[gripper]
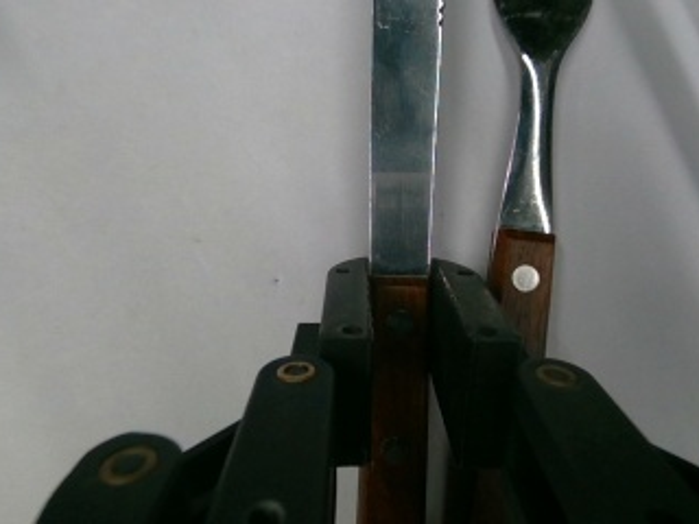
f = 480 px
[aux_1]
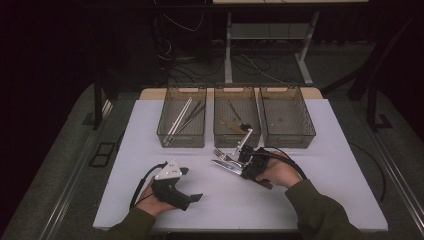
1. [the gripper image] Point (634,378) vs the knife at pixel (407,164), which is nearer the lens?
the knife at pixel (407,164)
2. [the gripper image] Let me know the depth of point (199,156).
4.4 inches
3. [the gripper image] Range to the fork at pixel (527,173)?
4.3 inches
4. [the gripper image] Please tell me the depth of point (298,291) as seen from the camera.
4.4 inches
